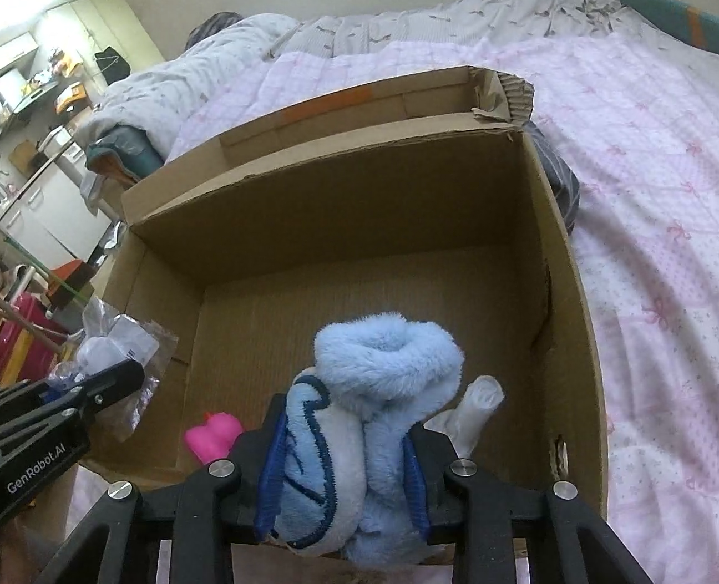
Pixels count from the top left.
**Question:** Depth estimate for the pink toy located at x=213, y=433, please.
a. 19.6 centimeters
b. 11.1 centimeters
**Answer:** a. 19.6 centimeters

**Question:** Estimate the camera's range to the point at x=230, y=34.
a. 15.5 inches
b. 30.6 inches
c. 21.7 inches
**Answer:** b. 30.6 inches

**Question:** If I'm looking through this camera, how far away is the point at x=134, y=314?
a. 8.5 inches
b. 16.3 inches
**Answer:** a. 8.5 inches

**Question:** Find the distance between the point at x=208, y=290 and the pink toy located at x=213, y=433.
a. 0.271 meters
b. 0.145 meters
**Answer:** b. 0.145 meters

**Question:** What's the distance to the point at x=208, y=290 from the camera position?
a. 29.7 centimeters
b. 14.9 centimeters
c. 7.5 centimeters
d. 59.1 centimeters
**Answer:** a. 29.7 centimeters

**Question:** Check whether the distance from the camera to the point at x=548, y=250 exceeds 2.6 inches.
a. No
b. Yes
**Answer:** b. Yes

